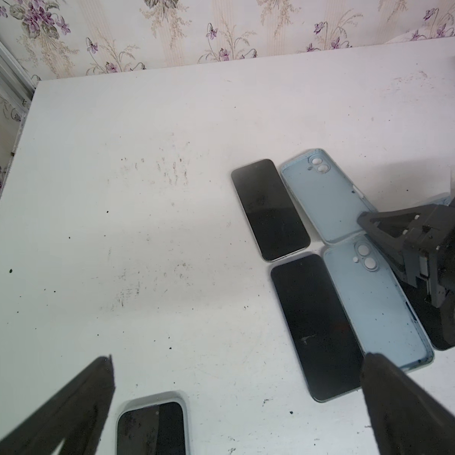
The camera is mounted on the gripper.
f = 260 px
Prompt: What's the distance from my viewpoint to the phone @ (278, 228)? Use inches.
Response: roughly 14.0 inches

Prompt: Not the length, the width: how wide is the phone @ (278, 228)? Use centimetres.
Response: roughly 6.9 centimetres

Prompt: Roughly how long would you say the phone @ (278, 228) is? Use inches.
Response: roughly 5.7 inches

